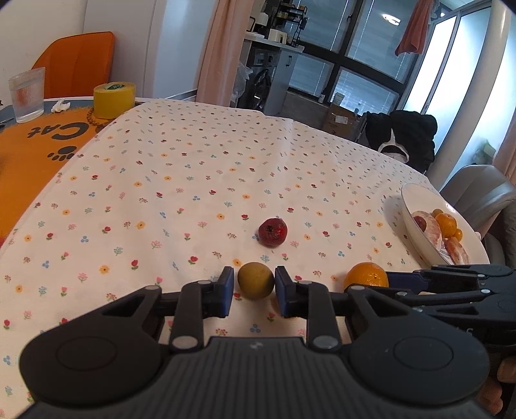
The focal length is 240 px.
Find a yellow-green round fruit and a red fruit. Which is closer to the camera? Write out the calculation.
Yellow-green round fruit: pixel (256, 280), depth ≈ 14.5 cm
Red fruit: pixel (272, 232), depth ≈ 20.2 cm
Comparison: 14.5 < 20.2
Closer: yellow-green round fruit
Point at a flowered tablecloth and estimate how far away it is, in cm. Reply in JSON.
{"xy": [193, 168], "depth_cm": 27.2}
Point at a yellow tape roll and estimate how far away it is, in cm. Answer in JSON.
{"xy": [114, 100], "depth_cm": 31.5}
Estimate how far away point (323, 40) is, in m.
2.104
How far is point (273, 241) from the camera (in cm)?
20.5
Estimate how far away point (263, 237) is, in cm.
20.5
